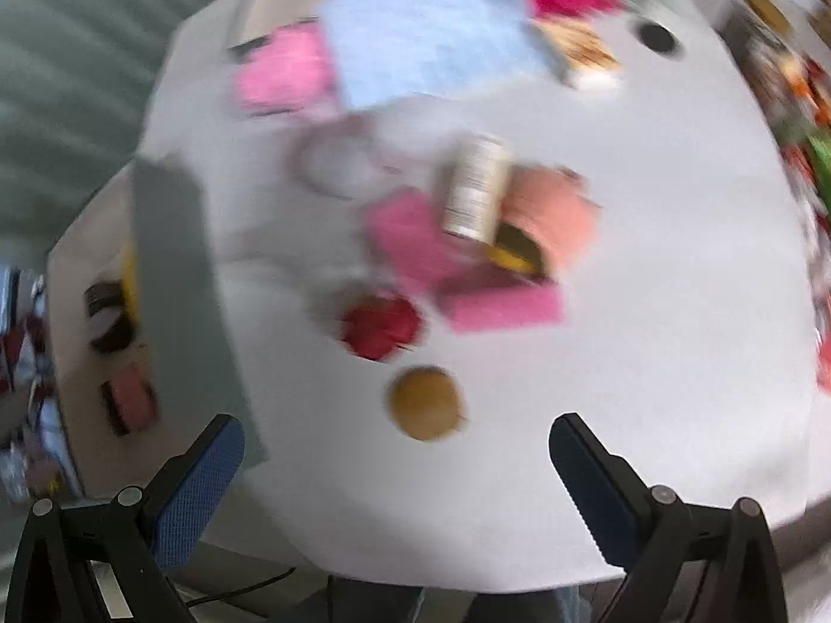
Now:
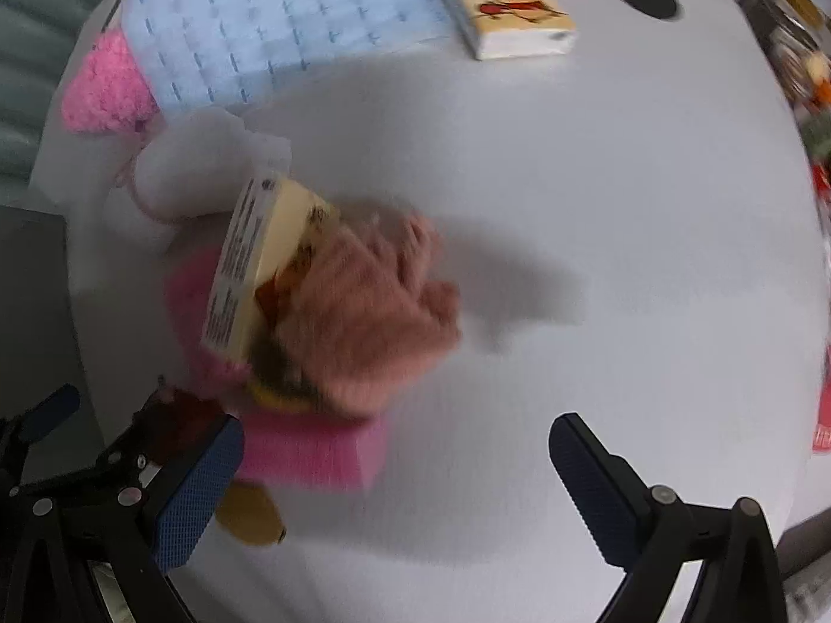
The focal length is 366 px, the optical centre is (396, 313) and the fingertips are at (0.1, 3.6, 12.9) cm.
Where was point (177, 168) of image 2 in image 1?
[412, 128]
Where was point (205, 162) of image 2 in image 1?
[436, 125]
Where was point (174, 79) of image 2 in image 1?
[361, 74]
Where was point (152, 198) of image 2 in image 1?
[385, 146]
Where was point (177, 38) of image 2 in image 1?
[361, 46]
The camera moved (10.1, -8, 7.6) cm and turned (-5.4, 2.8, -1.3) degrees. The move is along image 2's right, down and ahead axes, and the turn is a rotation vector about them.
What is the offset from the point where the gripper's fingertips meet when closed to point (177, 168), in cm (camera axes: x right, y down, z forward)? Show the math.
Same point in image 1: (412, 128)
Lens distortion: too large to triangulate
Estimated depth ~ 13.2 cm
Right of the camera ~ -9.7 cm
Down from the camera ~ -6.4 cm
Offset = (right, down, depth) - fingertips = (-9.7, -6.4, 13.2) - (0.1, 3.6, 12.9) = (-9.8, -10.0, 0.3) cm
Would the fingertips close on that exact spot? no
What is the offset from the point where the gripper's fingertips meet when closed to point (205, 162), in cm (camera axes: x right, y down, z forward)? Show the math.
Same point in image 1: (436, 125)
Lens distortion: too large to triangulate
Estimated depth ~ 13.2 cm
Right of the camera ~ -8.2 cm
Down from the camera ~ -6.5 cm
Offset = (right, down, depth) - fingertips = (-8.2, -6.5, 13.2) - (0.1, 3.6, 12.9) = (-8.3, -10.1, 0.3) cm
Would the fingertips close on that exact spot? no
